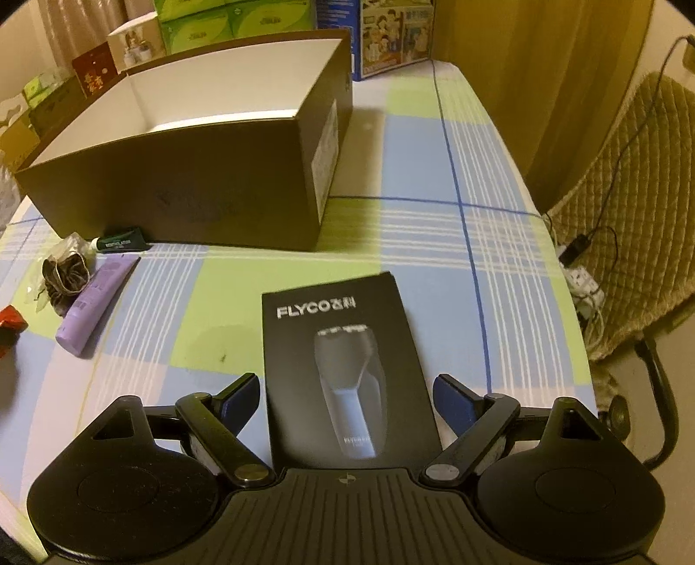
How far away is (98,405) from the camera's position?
184mm

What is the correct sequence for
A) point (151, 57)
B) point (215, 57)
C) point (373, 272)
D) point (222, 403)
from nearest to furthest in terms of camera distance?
point (222, 403), point (373, 272), point (215, 57), point (151, 57)

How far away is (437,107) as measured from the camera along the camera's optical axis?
0.39m

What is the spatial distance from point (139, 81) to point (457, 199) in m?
0.47

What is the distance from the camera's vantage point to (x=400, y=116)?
36.7cm

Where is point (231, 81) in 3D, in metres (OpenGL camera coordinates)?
(-0.152, 0.289, -0.337)

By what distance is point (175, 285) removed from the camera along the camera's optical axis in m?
0.24

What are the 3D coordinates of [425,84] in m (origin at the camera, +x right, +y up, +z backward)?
(0.126, 0.349, -0.430)

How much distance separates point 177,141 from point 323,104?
0.11 m

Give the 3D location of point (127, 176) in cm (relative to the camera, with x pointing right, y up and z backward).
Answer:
(-16.7, 9.5, -19.3)

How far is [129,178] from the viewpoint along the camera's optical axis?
0.20 meters

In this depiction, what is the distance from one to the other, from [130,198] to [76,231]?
13.0 centimetres

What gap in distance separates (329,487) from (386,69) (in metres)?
0.59

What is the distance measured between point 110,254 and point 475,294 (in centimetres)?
34.1

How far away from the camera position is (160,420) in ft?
0.26

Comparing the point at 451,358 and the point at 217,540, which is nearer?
the point at 217,540

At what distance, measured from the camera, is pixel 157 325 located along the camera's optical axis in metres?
0.22

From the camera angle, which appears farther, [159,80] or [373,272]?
[159,80]

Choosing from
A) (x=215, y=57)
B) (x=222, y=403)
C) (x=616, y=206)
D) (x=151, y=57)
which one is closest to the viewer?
(x=222, y=403)

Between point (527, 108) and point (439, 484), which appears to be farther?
point (527, 108)

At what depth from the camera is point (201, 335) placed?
218mm

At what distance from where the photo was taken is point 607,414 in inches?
10.93

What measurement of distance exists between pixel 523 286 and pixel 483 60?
0.56m
